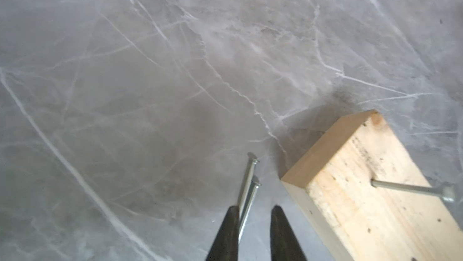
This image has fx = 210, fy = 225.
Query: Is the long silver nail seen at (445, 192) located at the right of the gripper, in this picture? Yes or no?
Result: Yes.
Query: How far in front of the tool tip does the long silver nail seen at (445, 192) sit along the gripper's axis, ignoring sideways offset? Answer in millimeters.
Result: Roughly 6 mm.
